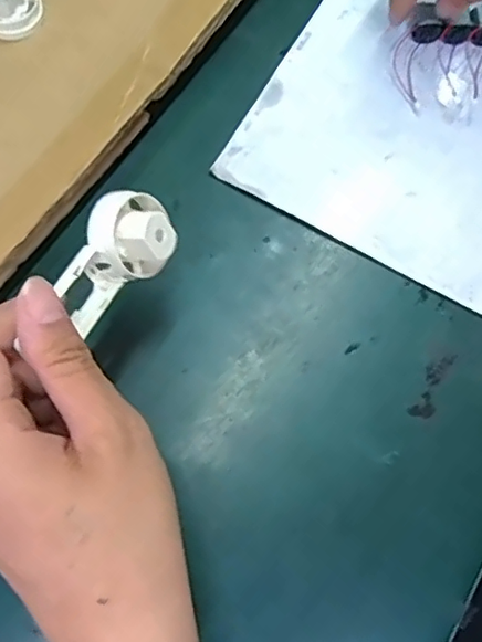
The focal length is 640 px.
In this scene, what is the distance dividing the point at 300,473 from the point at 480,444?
0.333 ft

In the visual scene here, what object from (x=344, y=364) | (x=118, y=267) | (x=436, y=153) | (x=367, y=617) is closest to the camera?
(x=118, y=267)

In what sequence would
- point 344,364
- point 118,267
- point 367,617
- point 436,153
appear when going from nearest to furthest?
point 118,267 < point 367,617 < point 344,364 < point 436,153

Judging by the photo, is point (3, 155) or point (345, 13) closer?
point (3, 155)

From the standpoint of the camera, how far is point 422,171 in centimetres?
39.7

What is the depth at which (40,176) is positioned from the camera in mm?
360

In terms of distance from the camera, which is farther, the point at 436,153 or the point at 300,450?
the point at 436,153

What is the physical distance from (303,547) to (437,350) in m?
0.132

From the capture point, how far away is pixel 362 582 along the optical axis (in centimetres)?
32.8

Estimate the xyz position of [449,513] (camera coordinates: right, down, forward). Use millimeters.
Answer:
(110, 101, 335)

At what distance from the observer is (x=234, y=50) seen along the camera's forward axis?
16.42 inches

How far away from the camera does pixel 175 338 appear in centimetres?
35.9

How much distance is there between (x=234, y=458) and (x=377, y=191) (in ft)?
0.598

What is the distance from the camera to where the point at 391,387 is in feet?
1.168

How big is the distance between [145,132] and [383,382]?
0.209 m

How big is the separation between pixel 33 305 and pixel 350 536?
0.665 feet

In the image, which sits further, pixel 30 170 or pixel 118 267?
pixel 30 170

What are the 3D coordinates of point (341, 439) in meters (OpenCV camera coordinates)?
(0.055, 0.065, 0.348)

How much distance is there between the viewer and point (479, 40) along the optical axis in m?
0.415

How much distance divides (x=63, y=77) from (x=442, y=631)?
0.372 m

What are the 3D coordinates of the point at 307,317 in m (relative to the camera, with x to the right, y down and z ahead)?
(0.039, -0.002, 0.365)

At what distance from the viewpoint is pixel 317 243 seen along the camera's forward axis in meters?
0.378

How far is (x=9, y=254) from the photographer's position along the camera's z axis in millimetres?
341
